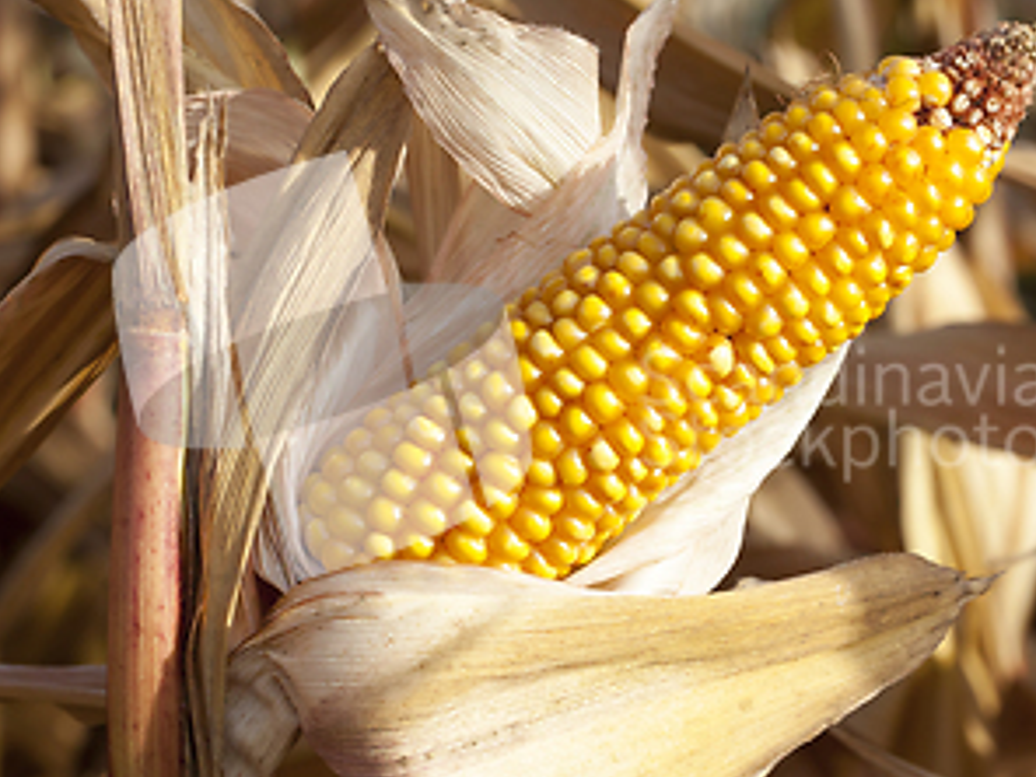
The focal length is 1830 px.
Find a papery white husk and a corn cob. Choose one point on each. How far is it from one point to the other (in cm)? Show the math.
Papery white husk: at (575, 705), depth: about 37.5 cm
Corn cob: at (677, 320), depth: about 38.9 cm
Offset in the image plane: about 8.2 cm
Depth offset = 38.9 - 37.5 = 1.4 cm
Straight-line distance = sqrt(offset in the image plane^2 + depth offset^2) = sqrt(8.2^2 + 1.4^2) = 8.3 cm
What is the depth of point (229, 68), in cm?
42.9
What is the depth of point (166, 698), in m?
0.372
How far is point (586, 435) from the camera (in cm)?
39.5
